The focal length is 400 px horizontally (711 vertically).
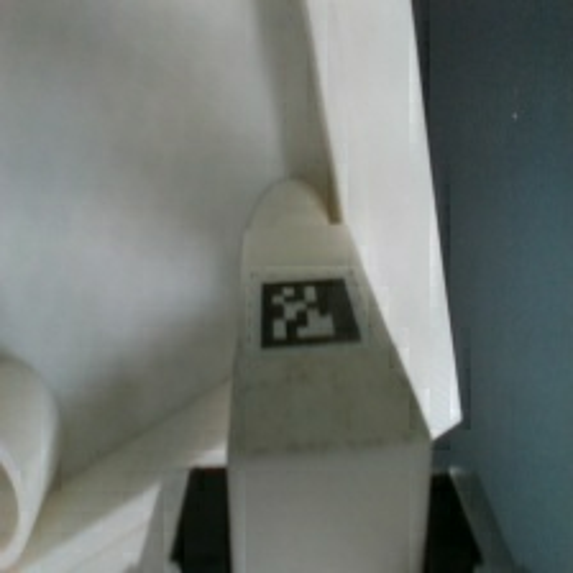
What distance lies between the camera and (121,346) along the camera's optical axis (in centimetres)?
15.8

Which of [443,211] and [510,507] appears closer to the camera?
[443,211]

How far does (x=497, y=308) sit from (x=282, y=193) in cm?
9.4

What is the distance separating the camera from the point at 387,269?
0.422 feet

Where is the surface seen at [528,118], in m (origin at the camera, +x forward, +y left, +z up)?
(0.150, -0.088, 0.034)

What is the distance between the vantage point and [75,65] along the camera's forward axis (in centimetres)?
13.7

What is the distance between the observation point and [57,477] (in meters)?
0.166

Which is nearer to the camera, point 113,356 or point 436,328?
point 436,328

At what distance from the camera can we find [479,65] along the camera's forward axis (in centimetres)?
14.6

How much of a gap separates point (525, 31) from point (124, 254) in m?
0.152

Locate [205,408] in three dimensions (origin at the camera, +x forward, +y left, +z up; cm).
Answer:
(15.6, 3.3, -2.7)

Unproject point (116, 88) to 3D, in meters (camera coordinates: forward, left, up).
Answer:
(0.139, 0.060, 0.037)

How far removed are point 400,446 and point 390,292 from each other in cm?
7.1

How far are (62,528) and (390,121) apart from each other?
0.140 metres

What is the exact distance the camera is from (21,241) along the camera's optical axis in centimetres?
14.8

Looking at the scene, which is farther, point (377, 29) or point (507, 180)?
point (507, 180)

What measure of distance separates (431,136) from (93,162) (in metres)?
0.122

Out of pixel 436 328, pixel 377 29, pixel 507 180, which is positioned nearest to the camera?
pixel 377 29

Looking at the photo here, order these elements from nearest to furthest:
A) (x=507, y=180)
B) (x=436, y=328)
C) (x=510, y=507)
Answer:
1. (x=436, y=328)
2. (x=507, y=180)
3. (x=510, y=507)

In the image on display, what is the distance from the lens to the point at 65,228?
0.485 feet

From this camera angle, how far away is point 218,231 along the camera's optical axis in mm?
151

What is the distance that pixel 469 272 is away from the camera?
0.531ft

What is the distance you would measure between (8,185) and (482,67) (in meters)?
0.170
